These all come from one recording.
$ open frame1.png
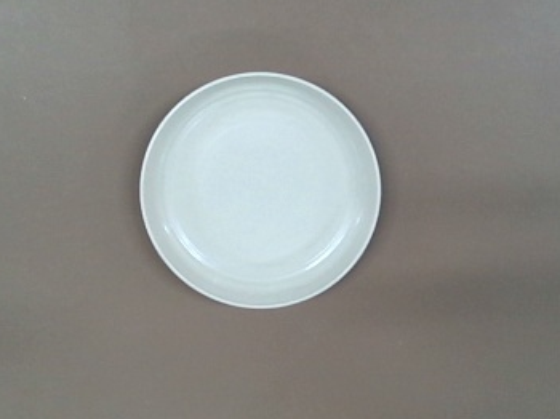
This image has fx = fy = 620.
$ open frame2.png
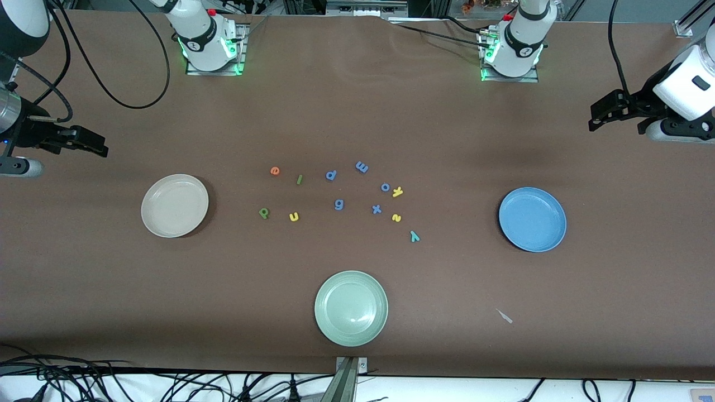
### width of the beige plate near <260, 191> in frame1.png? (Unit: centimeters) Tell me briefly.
Probably around 19.9 centimeters.

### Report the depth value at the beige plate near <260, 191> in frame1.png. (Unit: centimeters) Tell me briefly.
The beige plate near <260, 191> in frame1.png sits about 53.0 centimeters away.

